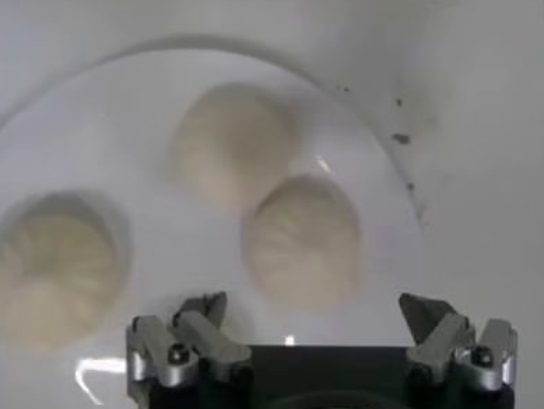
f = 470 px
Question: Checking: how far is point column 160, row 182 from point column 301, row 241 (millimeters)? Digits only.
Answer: 107

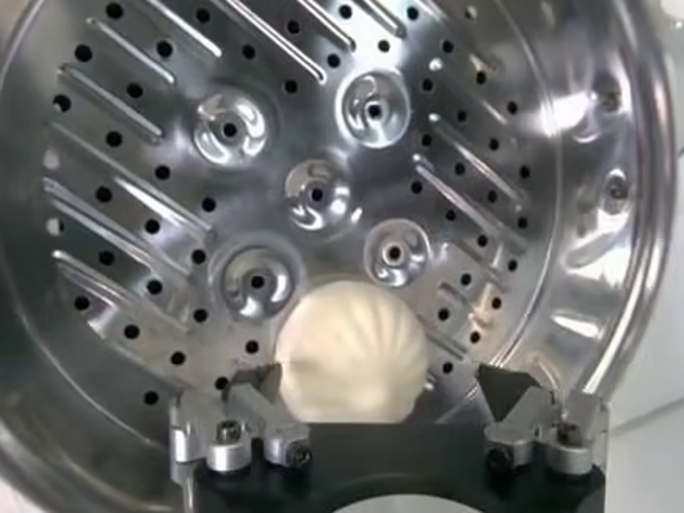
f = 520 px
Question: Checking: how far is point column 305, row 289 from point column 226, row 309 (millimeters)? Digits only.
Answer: 39

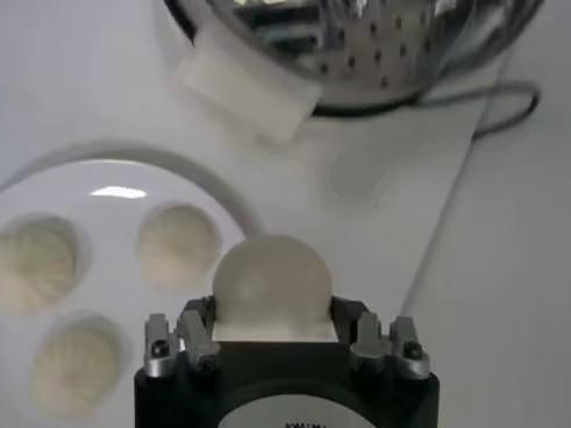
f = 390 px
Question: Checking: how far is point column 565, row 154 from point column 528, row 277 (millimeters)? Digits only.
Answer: 182

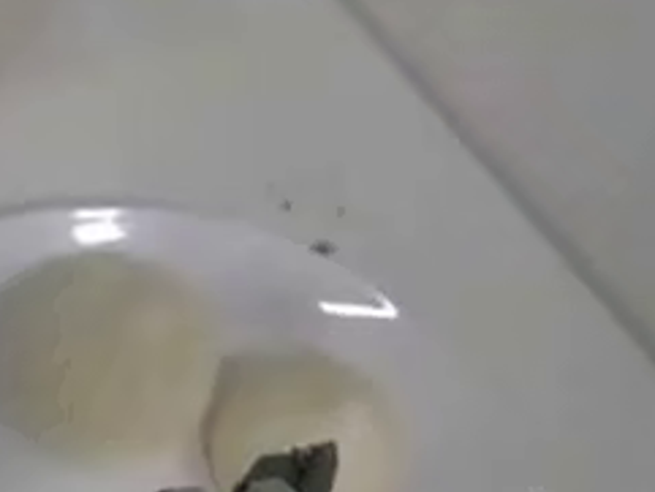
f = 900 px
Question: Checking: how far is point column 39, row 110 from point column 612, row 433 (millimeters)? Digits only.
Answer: 325

